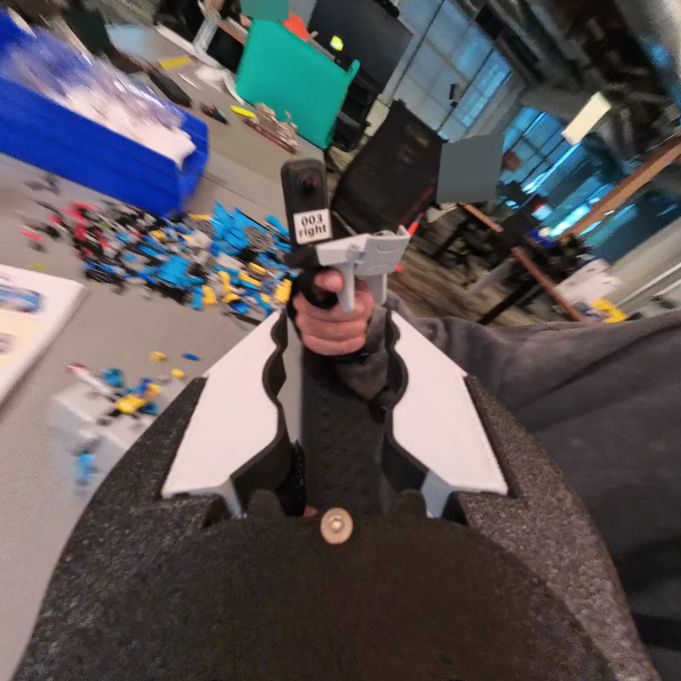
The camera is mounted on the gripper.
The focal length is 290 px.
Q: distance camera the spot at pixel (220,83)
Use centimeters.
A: Its depth is about 112.5 cm.
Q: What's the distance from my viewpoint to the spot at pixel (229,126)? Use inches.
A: The spot at pixel (229,126) sits about 34.6 in away.
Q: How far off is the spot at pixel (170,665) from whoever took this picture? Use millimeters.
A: The camera is 37 mm from the spot at pixel (170,665).
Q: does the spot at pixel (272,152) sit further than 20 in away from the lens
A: Yes
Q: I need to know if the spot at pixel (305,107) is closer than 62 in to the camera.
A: Yes
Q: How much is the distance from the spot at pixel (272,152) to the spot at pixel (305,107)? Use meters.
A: It's about 0.415 m.
